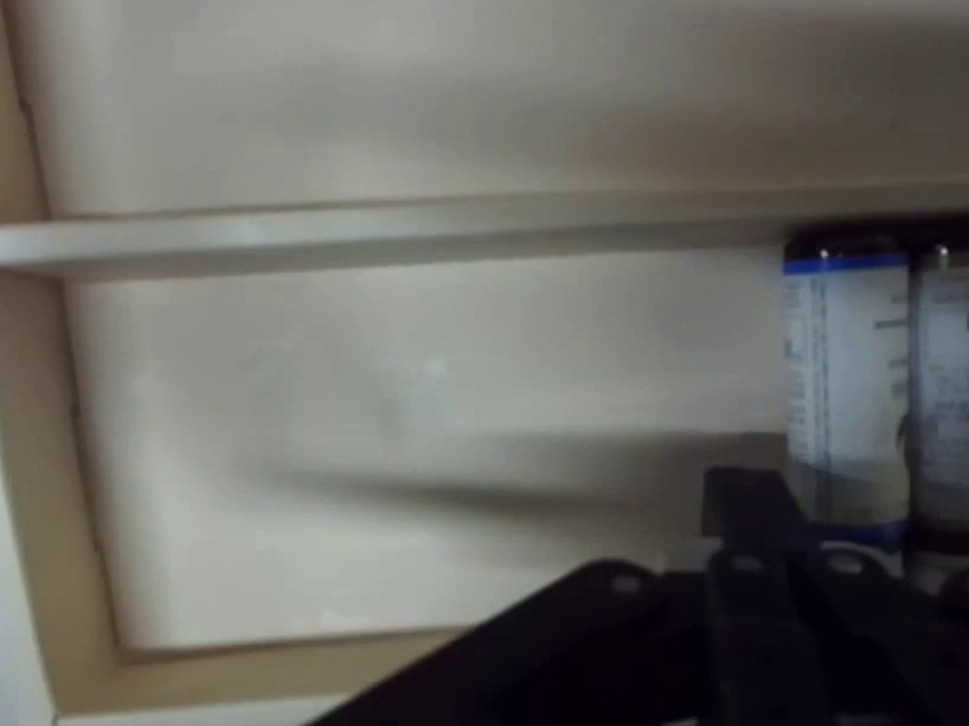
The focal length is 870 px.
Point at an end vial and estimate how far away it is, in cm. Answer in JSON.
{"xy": [845, 378], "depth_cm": 16.6}
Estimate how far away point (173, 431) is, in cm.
18.0
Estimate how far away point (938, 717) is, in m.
0.09
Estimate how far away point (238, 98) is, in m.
0.17
